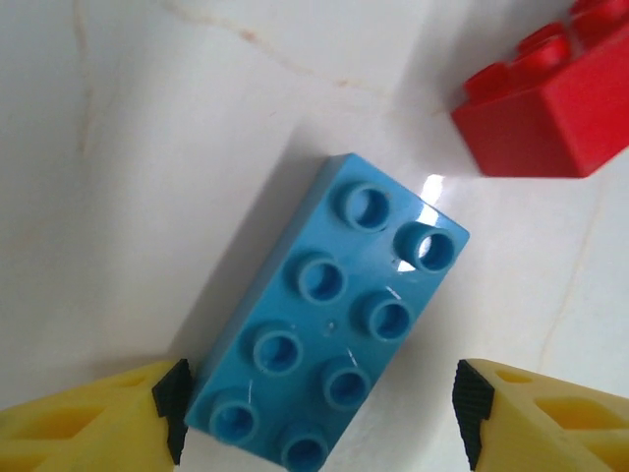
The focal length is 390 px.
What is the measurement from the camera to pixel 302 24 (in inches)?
3.35

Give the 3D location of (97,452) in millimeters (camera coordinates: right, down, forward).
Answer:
(-33, 33, 58)

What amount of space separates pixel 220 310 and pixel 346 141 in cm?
5.0

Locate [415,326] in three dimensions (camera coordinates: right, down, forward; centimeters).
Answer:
(2.6, 2.4, 10.2)

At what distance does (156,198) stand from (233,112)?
0.084ft

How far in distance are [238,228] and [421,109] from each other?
5.2 cm

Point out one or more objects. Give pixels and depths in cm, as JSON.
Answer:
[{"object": "blue eight-stud brick", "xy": [329, 315], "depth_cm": 7.8}, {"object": "red brick", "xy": [550, 118], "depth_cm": 6.8}]

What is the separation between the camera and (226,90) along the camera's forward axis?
85 mm

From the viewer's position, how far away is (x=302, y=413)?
0.269 feet

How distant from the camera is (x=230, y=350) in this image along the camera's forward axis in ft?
0.253

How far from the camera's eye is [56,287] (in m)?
0.085

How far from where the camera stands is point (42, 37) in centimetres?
7.7

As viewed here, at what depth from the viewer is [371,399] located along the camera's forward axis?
10.3 centimetres

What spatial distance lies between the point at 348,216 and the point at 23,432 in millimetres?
65

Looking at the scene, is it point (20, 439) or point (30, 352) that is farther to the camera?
point (30, 352)

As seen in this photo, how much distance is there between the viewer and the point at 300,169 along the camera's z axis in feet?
0.296

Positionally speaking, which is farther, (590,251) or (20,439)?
(590,251)

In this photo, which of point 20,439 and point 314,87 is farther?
point 314,87
